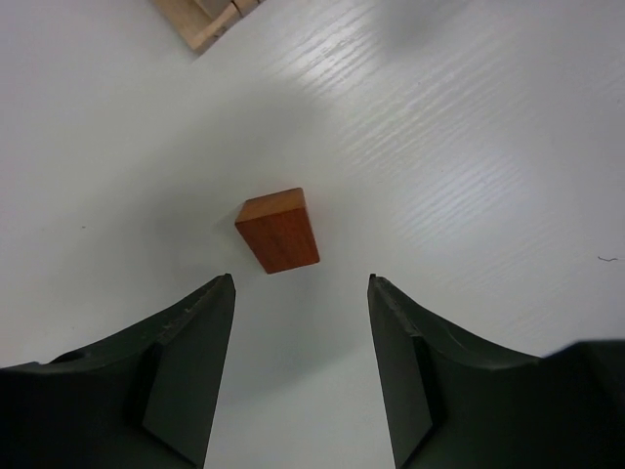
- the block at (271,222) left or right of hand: left
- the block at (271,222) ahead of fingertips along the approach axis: 27 millimetres
